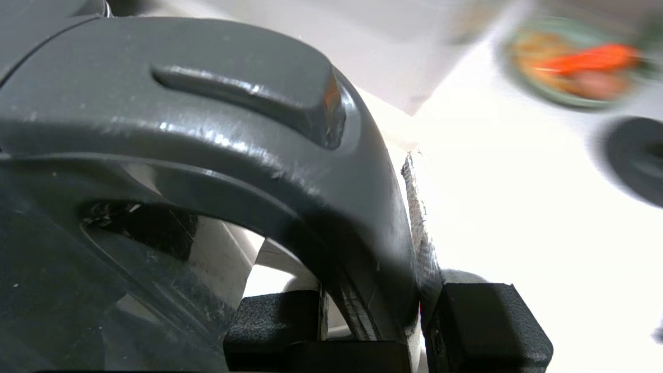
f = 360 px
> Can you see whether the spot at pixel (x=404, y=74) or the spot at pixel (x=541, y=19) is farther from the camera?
The spot at pixel (x=404, y=74)
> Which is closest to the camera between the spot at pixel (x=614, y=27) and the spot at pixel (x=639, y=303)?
The spot at pixel (x=639, y=303)
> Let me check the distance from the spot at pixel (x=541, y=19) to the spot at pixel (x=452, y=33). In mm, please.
117mm
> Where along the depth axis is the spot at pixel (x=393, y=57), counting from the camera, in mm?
575mm
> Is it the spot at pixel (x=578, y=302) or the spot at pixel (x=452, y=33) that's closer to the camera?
The spot at pixel (x=578, y=302)
